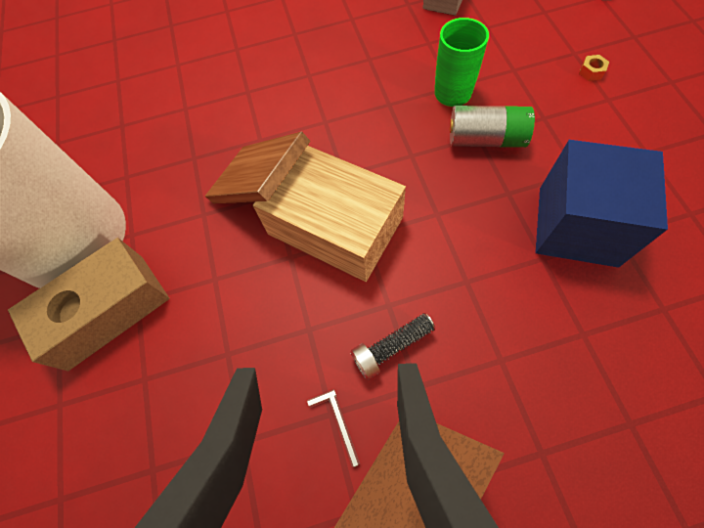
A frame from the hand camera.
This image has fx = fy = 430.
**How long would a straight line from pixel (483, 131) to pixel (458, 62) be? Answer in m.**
0.05

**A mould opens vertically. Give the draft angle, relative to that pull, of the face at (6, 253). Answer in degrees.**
0

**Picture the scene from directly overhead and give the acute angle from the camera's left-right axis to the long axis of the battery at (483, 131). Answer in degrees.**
4

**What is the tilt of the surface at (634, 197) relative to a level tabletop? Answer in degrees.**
0

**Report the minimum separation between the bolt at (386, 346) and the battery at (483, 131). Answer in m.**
0.12

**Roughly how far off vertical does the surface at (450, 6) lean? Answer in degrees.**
0

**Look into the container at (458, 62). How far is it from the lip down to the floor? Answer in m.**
0.04

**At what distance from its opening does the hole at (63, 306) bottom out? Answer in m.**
0.01

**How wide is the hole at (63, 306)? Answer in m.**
0.02

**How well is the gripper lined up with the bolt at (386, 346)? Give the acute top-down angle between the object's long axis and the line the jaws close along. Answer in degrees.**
30

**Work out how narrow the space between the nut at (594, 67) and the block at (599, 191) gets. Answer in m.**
0.10

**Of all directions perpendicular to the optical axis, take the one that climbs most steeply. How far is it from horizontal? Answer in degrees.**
24

